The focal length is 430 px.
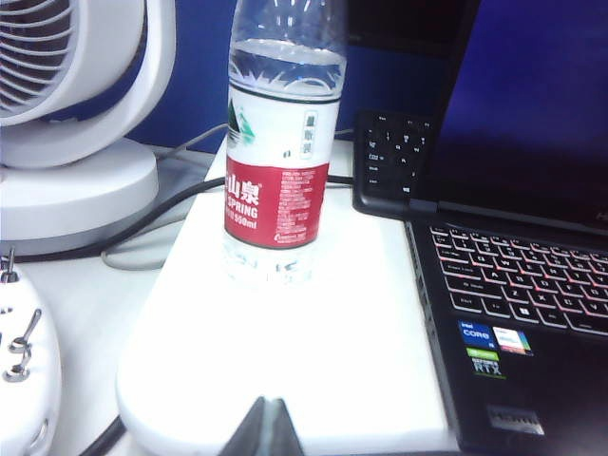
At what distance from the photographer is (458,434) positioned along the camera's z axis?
0.642 ft

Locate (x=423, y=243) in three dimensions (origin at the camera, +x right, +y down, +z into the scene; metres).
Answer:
(0.086, 0.011, 0.335)

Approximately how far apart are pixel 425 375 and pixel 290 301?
9.2cm

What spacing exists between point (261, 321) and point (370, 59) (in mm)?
413

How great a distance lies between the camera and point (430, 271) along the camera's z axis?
0.997 ft

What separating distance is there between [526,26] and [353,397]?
275mm

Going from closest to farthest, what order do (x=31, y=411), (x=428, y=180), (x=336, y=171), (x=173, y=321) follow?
(x=31, y=411) → (x=173, y=321) → (x=428, y=180) → (x=336, y=171)

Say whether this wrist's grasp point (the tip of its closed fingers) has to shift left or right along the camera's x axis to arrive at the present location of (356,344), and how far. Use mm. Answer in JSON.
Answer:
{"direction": "right", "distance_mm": 36}

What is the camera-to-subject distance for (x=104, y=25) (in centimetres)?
30.9

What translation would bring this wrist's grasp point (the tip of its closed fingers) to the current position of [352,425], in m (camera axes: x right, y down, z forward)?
(0.029, 0.055, 0.111)

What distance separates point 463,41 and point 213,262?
0.785 feet

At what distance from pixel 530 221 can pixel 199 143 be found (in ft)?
1.377

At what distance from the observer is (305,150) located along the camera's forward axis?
9.36 inches

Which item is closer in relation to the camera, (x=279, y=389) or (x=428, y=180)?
(x=279, y=389)

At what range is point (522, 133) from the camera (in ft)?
1.134

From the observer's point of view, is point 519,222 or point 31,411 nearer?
point 31,411

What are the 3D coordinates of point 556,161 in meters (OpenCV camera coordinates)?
(0.200, -0.056, 0.355)

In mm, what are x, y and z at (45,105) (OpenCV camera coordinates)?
(-198, -91, 321)

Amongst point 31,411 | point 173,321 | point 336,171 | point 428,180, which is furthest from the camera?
point 336,171

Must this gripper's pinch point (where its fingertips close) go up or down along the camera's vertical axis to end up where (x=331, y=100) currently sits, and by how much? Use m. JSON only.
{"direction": "up", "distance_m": 0.107}

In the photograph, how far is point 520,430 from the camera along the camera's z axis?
0.200m

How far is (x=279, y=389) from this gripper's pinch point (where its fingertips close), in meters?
0.130

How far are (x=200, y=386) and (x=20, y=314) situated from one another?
109 mm

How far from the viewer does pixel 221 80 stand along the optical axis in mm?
557

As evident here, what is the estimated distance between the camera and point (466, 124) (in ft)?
1.134

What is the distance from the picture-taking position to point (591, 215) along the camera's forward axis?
0.378 m

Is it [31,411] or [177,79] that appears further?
[177,79]
